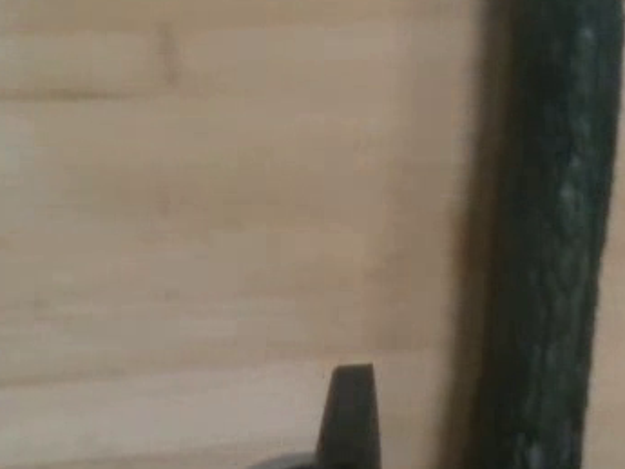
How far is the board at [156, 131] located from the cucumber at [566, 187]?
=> 5.4 in
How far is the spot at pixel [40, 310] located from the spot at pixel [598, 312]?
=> 7.0 in
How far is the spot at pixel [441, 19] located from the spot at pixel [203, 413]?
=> 6.2 in
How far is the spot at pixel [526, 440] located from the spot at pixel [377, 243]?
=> 3.3 in
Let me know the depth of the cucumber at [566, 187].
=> 13.1 in
